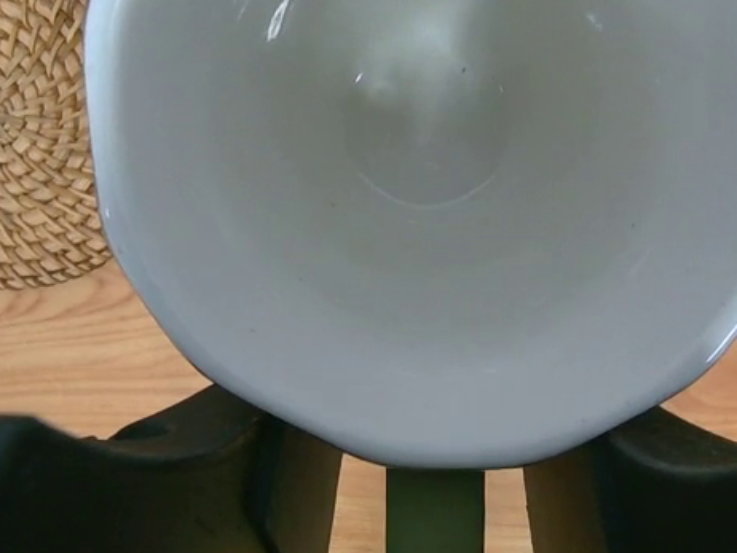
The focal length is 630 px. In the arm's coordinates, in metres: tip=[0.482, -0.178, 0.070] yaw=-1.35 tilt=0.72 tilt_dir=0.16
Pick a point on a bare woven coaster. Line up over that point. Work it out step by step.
Bare woven coaster: pixel (3, 174)
Where the gripper would land: (431, 322)
Error right in the picture ≈ -0.123 m
Error up in the picture ≈ 0.031 m
Picture right, in the arm's axes = (cos(yaw), sin(yaw)) = (cos(-1.35), sin(-1.35)) = (0.219, -0.976)
Picture up, in the arm's axes = (-sin(yaw), cos(yaw)) = (0.976, 0.219)
Move = error right × picture right + error up × picture up = -0.123 × (0.219, -0.976) + 0.031 × (0.976, 0.219) = (0.003, 0.127) m
New position = tip + move = (0.482, -0.178) + (0.003, 0.127) = (0.485, -0.051) m
Distance to move = √(0.003² + 0.127²) = 0.127 m
Lined up to begin with (within 0.02 m)? 0.127 ≥ 0.02, so no
